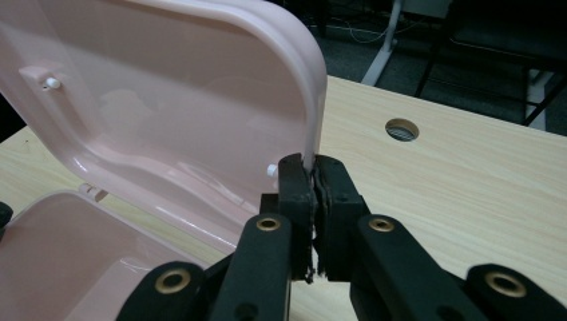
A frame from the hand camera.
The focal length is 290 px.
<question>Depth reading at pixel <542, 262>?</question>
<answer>Pixel <542, 262> lies at roughly 313 millimeters from the camera.</answer>
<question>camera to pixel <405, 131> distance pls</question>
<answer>Relative to the camera, pixel <405, 131> sits at a depth of 458 millimeters.</answer>
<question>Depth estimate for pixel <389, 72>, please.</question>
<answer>Looking through the camera, pixel <389, 72> is about 1575 millimeters away.</answer>
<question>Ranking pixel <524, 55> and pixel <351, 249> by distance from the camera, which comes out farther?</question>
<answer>Of pixel <524, 55> and pixel <351, 249>, the one with the larger depth is pixel <524, 55>.</answer>
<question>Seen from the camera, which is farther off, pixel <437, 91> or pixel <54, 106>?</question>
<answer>Of pixel <437, 91> and pixel <54, 106>, the one sitting further away is pixel <437, 91>.</answer>
